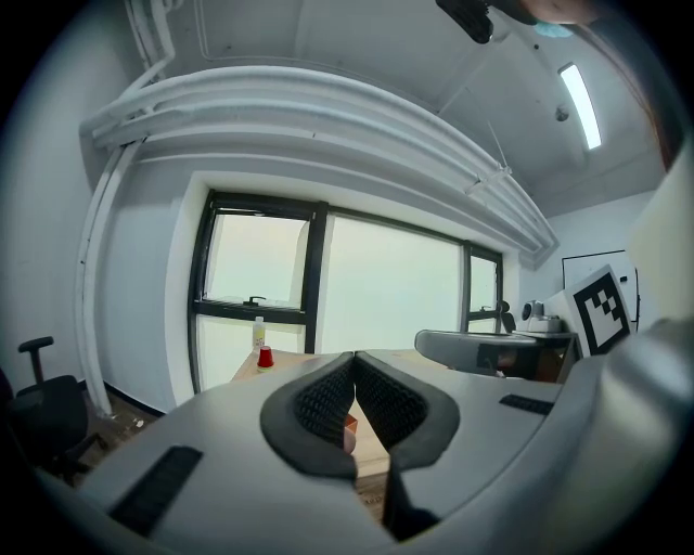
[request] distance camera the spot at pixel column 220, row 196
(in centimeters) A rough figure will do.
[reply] 102
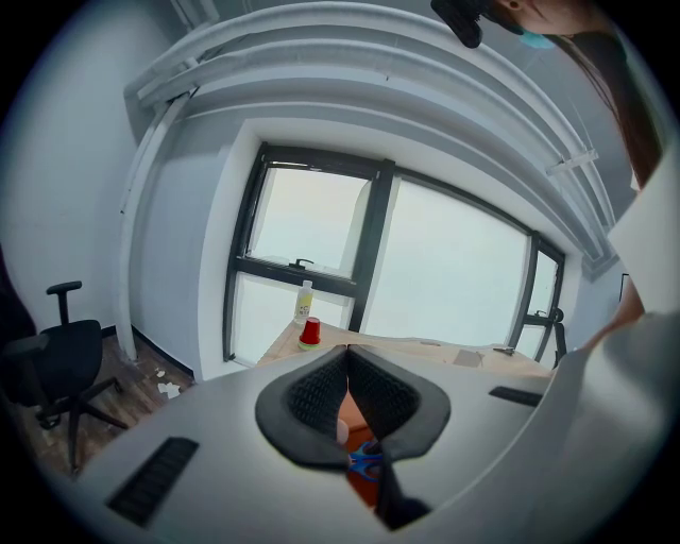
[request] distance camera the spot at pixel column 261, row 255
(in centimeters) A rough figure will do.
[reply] 108
